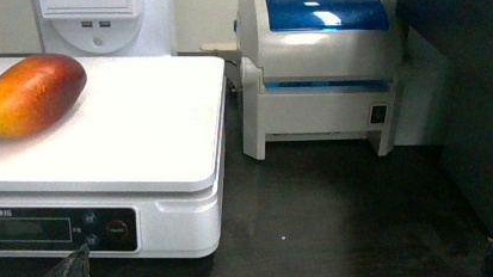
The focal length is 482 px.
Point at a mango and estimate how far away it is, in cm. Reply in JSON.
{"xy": [24, 96], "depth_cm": 39.4}
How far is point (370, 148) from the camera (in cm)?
58.0
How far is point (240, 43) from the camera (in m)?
0.572
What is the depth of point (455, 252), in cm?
42.0
